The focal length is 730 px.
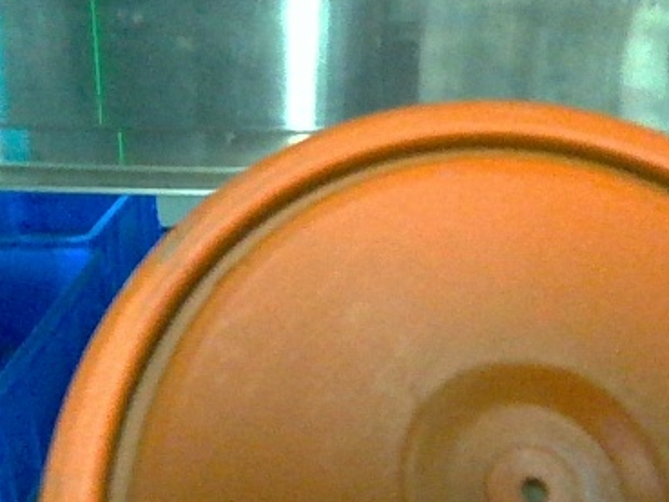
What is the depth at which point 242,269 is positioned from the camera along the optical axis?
9.7 centimetres

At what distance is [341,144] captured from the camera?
0.331 feet

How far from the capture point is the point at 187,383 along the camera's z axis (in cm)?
9.2

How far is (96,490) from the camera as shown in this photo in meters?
0.087

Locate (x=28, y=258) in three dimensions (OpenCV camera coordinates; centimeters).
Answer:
(-42.7, 1.0, 100.4)

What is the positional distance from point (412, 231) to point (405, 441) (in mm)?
28

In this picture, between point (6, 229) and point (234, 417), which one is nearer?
point (234, 417)

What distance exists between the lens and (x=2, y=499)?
708mm

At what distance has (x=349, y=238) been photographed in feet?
0.324

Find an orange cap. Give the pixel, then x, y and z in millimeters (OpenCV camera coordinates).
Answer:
[484, 417], at (19, 21, 93)

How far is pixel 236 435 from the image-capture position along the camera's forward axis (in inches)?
3.60

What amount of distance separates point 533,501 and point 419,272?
32mm

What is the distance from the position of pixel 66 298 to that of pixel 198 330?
0.839 m

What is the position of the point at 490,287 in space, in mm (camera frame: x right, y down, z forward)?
(21, 5, 100)

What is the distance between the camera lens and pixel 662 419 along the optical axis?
0.093m
